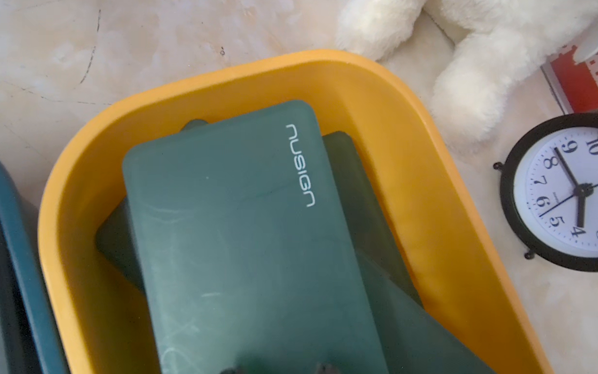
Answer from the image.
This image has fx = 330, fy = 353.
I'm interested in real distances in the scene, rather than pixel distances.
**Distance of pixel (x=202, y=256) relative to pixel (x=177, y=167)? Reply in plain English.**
About 3.0cm apart.

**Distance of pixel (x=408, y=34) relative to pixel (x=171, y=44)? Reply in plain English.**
About 15.7cm apart.

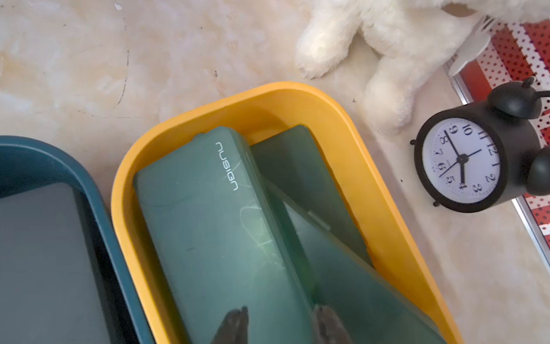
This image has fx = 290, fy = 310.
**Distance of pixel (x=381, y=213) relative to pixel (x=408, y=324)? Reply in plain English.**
About 6.8cm apart.

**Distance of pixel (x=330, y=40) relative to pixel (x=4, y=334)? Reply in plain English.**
About 28.7cm apart.

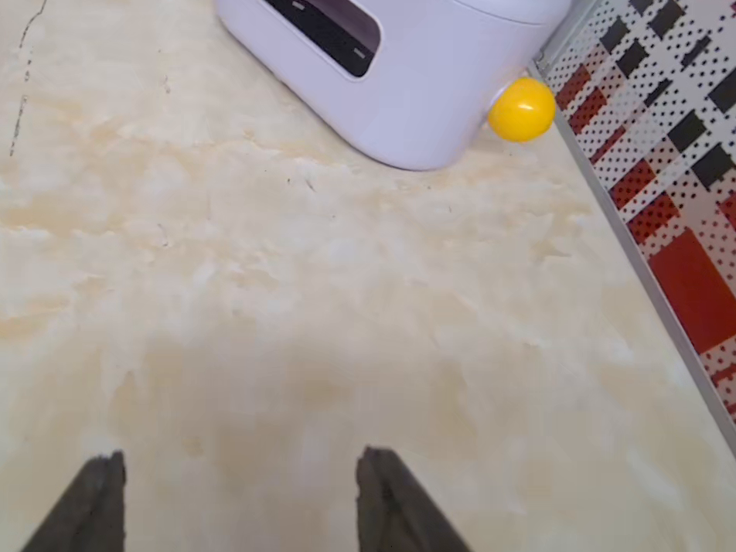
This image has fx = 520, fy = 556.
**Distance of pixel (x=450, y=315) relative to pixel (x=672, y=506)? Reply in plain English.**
About 10.9cm apart.

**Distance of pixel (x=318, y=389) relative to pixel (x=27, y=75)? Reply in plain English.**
About 22.3cm apart.

